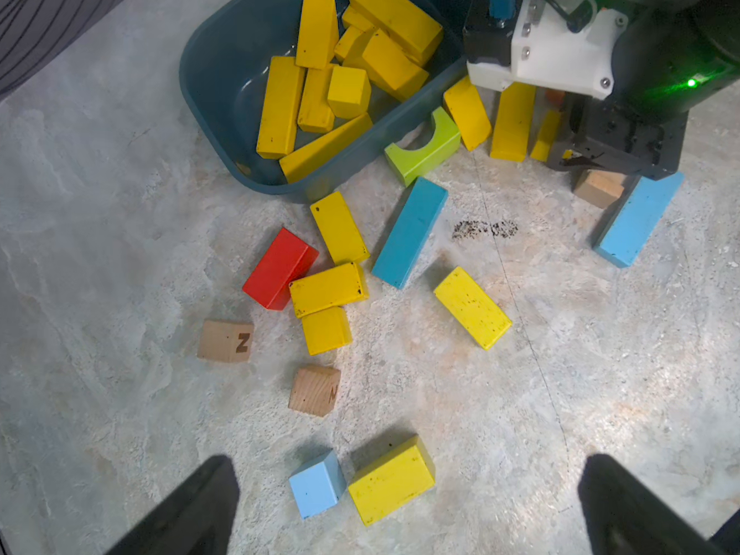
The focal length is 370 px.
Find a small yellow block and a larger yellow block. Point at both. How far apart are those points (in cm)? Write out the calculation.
Small yellow block: pixel (275, 143), depth ≈ 33.4 cm
Larger yellow block: pixel (393, 14), depth ≈ 32.7 cm
Gap in the image plane ≈ 14.9 cm
Depth gap = 33.4 - 32.7 = 0.7 cm
Straight-line distance = √(gap in the image plane² + depth gap²) = √(14.9² + 0.7²) = 14.9 cm
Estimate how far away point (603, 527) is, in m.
0.085
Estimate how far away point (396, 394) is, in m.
0.307
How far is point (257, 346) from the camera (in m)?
0.323
